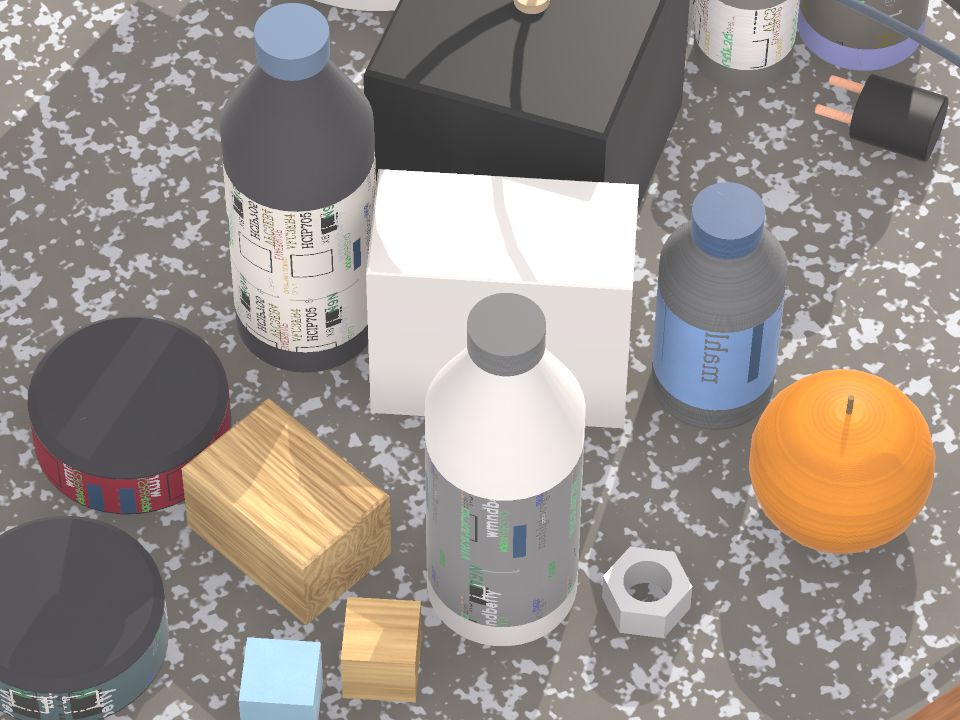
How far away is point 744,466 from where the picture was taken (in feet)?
5.13

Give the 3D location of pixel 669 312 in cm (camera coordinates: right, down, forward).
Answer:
(7.9, -2.0, 152.7)

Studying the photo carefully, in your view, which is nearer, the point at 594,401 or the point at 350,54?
the point at 594,401

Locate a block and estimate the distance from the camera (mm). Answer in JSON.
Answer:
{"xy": [287, 510], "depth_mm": 1496}

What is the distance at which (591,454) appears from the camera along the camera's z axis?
1568 millimetres

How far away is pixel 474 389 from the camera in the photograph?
1.40m

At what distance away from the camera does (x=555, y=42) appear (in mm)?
1550

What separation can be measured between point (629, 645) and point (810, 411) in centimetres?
12.2

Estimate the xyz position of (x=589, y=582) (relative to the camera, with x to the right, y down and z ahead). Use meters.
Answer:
(0.046, 0.093, 1.529)

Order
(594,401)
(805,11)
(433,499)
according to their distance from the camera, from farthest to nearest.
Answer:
(805,11)
(594,401)
(433,499)

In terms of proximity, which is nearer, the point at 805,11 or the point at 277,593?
the point at 277,593

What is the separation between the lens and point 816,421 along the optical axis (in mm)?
1493

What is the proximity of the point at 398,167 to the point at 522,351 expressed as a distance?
228mm

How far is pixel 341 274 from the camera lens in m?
1.54

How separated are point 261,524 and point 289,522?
0.01 meters

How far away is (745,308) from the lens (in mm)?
1509

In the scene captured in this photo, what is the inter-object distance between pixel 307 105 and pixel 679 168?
0.814ft

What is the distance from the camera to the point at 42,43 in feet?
5.59

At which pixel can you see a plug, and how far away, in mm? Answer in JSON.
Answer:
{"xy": [892, 115], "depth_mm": 1648}
